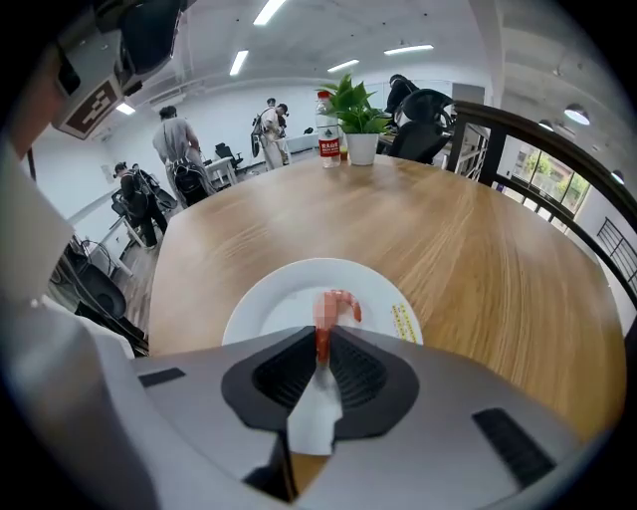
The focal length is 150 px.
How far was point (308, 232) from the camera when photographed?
0.753 feet

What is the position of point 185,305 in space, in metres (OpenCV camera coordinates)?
(-0.180, 0.069, 0.154)

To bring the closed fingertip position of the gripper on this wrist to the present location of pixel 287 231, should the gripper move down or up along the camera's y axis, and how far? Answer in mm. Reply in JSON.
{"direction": "up", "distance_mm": 88}

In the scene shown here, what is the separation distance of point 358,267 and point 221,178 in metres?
5.36

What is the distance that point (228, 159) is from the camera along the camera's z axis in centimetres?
183.4

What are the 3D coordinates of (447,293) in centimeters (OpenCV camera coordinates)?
(13.4, 4.2, 13.0)

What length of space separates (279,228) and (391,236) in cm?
17.8

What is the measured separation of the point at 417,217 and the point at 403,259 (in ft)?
0.35

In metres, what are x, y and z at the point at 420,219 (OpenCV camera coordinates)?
(0.165, -0.056, 0.222)

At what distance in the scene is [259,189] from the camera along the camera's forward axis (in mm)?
411

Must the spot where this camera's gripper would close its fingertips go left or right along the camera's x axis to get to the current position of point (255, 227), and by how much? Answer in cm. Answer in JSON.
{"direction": "left", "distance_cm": 11.4}

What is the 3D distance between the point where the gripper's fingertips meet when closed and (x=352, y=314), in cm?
4.5

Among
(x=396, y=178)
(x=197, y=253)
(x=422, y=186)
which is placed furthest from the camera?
(x=396, y=178)

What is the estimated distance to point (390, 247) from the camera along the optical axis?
187 millimetres

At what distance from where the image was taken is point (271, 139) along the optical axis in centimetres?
254.3

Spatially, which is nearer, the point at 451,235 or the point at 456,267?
the point at 456,267

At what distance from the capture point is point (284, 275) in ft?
0.52

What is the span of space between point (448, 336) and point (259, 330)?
0.574ft

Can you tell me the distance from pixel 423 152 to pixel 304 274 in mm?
1035

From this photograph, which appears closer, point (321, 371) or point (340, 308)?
point (321, 371)

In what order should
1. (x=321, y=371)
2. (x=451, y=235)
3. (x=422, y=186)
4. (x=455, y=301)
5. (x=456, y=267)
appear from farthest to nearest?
(x=422, y=186)
(x=451, y=235)
(x=456, y=267)
(x=455, y=301)
(x=321, y=371)

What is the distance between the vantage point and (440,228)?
0.660 feet

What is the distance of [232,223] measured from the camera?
0.940 ft

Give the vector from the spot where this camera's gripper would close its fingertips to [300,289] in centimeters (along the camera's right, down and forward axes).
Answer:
(-1.6, -1.5, 4.8)

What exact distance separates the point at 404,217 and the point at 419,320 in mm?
173

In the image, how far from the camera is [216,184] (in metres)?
3.86

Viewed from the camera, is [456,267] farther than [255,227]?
No
